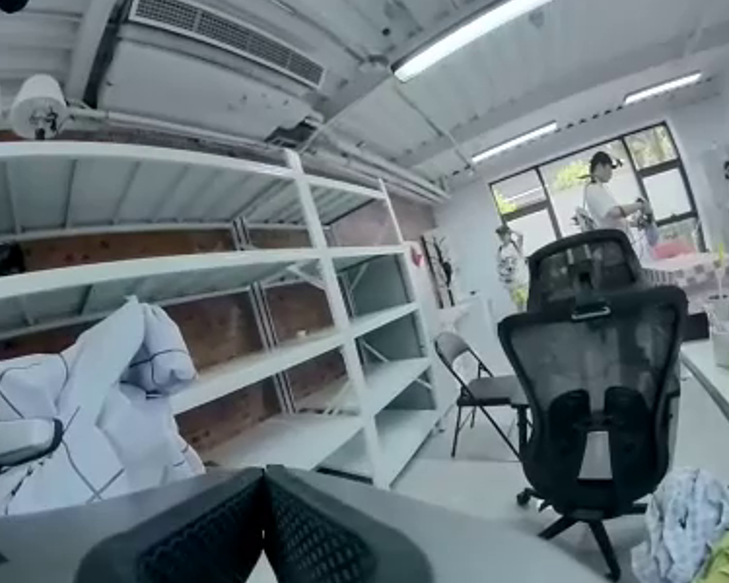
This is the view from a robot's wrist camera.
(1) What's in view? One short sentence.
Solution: There are white shelves, office chairs, a folding chair, patterned cloth, two people, a window, ceiling lights and an air conditioning unit.
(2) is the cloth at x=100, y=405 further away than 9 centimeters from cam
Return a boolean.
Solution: true
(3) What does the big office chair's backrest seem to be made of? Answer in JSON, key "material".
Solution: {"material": "mesh"}
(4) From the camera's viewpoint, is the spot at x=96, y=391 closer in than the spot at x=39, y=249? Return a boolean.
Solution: true
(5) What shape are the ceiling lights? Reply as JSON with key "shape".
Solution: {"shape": "long and narrow, like a bar"}
